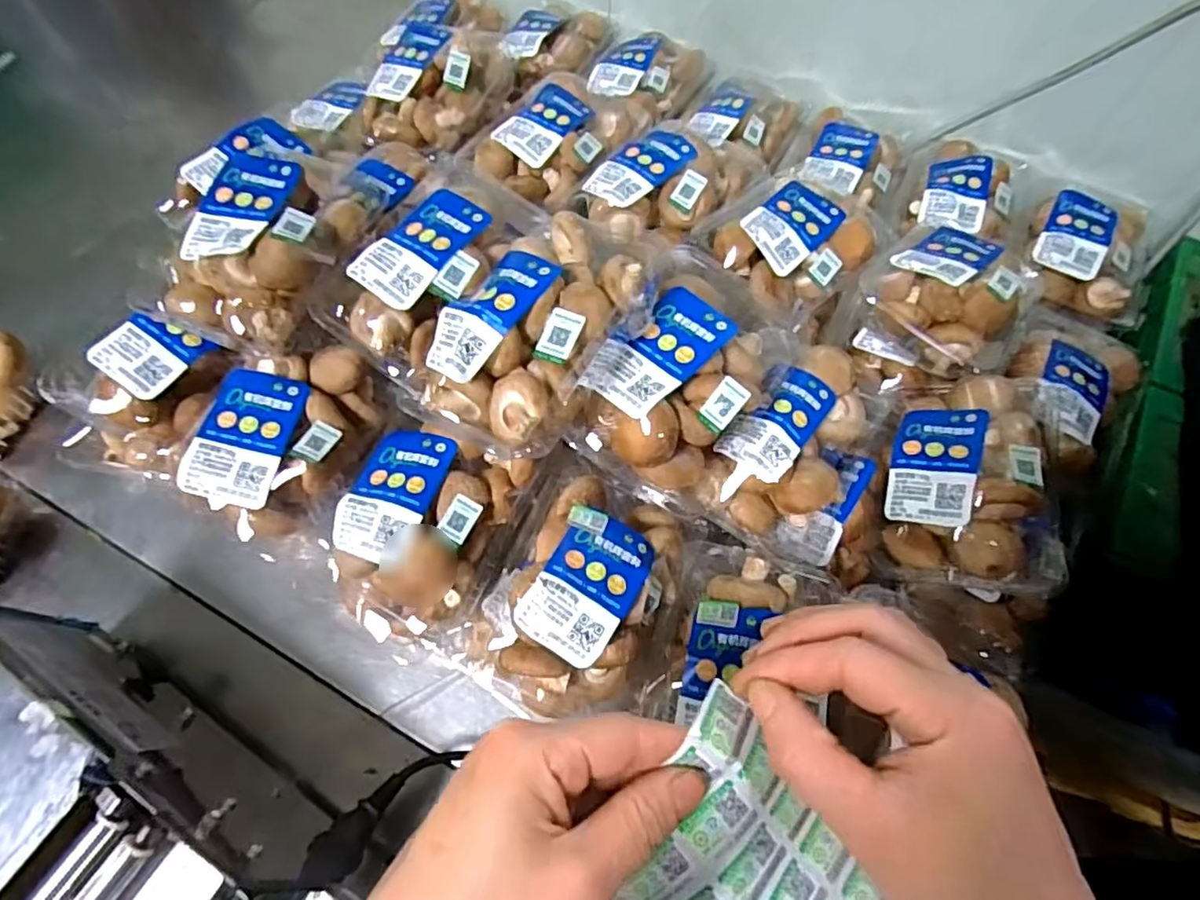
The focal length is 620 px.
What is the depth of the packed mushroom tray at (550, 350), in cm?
38.9
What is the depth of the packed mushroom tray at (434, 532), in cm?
44.0
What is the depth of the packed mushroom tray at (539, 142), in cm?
61.0
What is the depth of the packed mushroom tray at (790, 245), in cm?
54.8
